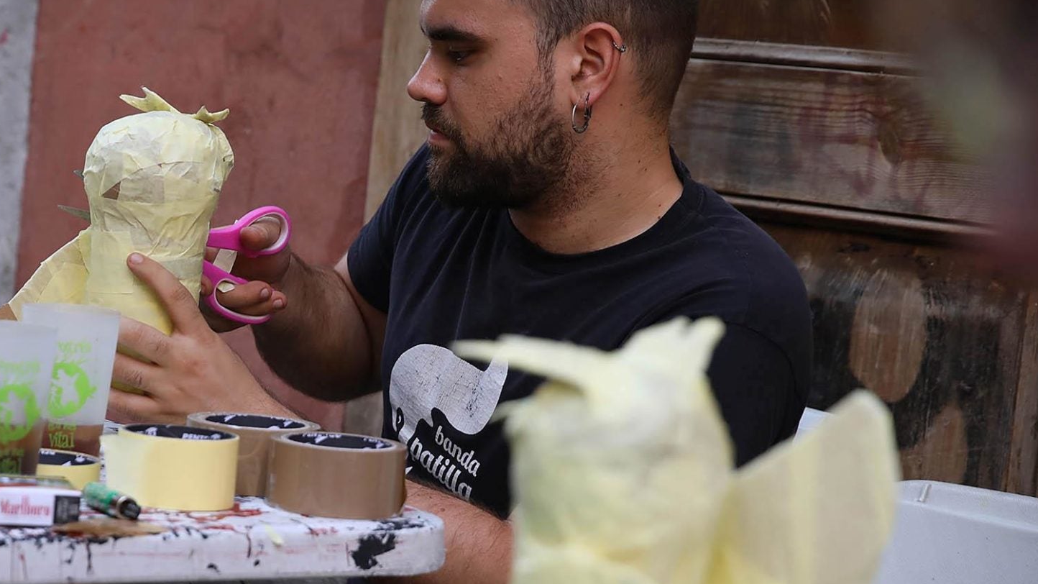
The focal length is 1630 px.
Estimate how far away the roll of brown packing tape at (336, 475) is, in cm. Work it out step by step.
Opposite edges: (268, 469), (405, 481)
Actual size ≈ 13.0 cm
Apparent size = √((405 − 268)² + (481 − 469)²) = 138 px
Depth = focal length × actual size ÷ apparent size = 1630 × 13.0 ÷ 138 = 153.6 cm
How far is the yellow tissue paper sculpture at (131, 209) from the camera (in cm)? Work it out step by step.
Opposite edges: (154, 91), (95, 306)
Actual size ≈ 26.1 cm
Apparent size = √((154 − 95)² + (306 − 91)²) = 223 px
Depth = focal length × actual size ÷ apparent size = 1630 × 26.1 ÷ 223 = 190.8 cm
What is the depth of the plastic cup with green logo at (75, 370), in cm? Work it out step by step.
Opposite edges: (69, 303), (69, 449)
Actual size ≈ 14.5 cm
Apparent size = 449 − 303 = 146 px
Depth = focal length × actual size ÷ apparent size = 1630 × 14.5 ÷ 146 = 161.9 cm
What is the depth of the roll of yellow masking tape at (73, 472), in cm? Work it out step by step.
Opposite edges: (37, 464), (100, 475)
Actual size ≈ 6.0 cm
Apparent size = √((100 − 37)² + (475 − 464)²) = 64 px
Depth = focal length × actual size ÷ apparent size = 1630 × 6.0 ÷ 64 = 152.8 cm
